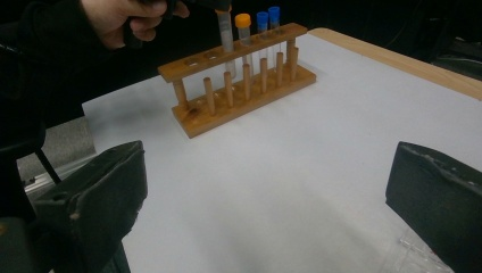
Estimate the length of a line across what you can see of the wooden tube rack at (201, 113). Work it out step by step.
Real span: about 19.9 cm
Edges: (178, 100), (297, 59)
Span in pixels = sqrt((297 - 178)^2 + (100 - 59)^2) = 126 px
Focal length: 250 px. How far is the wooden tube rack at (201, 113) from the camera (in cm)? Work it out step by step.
Distance = focal length * real span / span in pixels = 250 * 19.9 / 126 = 39.5 cm
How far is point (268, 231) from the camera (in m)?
0.243
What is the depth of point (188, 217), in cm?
26.1
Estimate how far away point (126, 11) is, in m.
0.276
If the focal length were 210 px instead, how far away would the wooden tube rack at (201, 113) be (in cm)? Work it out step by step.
Distance = focal length * real span / span in pixels = 210 * 19.9 / 126 = 33.2 cm
